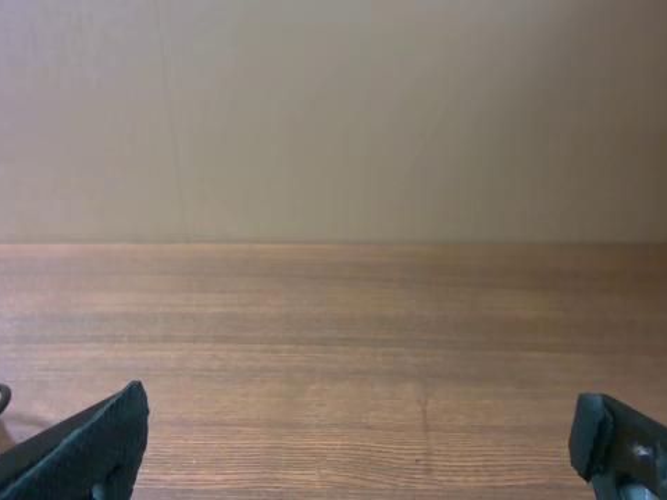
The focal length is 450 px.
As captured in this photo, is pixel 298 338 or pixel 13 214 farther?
pixel 13 214

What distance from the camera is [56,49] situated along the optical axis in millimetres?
547

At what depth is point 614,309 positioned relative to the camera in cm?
46.4

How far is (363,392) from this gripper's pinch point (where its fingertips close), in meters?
0.282

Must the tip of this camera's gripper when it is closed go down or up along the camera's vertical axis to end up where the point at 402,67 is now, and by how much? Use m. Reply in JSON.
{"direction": "up", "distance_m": 0.254}

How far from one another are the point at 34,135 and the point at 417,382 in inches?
22.11

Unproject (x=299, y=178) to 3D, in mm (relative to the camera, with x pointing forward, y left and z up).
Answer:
(602, 44, 95)

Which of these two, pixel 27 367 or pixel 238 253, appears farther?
pixel 238 253

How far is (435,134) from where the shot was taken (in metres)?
0.567

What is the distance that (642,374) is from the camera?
0.371m

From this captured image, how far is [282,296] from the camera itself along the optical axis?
50.5 centimetres

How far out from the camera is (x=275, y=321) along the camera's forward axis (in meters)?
0.460

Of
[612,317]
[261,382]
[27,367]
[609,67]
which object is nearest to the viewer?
[261,382]

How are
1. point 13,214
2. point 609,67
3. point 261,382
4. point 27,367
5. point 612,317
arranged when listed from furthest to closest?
point 13,214, point 609,67, point 612,317, point 27,367, point 261,382

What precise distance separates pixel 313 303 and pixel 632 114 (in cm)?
46.7

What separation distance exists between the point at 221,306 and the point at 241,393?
141 mm

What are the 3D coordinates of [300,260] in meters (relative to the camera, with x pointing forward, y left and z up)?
(0.585, 0.041, -0.013)

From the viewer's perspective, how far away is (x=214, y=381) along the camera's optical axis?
1.256 ft

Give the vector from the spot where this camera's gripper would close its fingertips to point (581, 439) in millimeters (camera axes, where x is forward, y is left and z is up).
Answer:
(-3, -46, -6)

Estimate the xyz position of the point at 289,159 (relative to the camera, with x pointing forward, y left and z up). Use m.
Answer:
(0.591, 0.056, 0.118)

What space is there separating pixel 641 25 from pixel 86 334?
693 mm

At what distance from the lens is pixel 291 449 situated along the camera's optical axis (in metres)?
0.316

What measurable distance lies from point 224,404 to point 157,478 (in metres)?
0.070

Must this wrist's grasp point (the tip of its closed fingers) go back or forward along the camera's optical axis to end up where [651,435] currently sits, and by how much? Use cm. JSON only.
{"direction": "back", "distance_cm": 2.5}

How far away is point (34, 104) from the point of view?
22.73 inches

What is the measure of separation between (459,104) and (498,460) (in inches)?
16.26

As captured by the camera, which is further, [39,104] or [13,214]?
[13,214]
